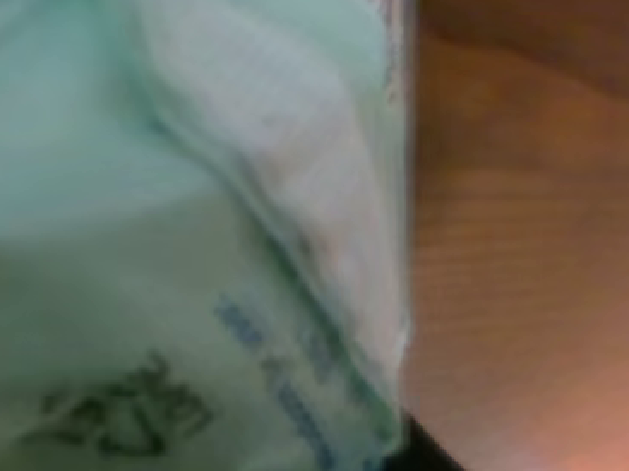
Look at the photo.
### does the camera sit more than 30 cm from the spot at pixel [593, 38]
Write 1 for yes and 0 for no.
0

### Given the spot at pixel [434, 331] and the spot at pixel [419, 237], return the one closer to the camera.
the spot at pixel [419, 237]

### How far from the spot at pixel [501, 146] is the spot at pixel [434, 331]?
about 4.9 cm

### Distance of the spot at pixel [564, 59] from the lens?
about 11.1 cm

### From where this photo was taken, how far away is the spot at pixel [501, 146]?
about 11.5 cm

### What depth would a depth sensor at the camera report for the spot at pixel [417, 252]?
about 12.0 cm

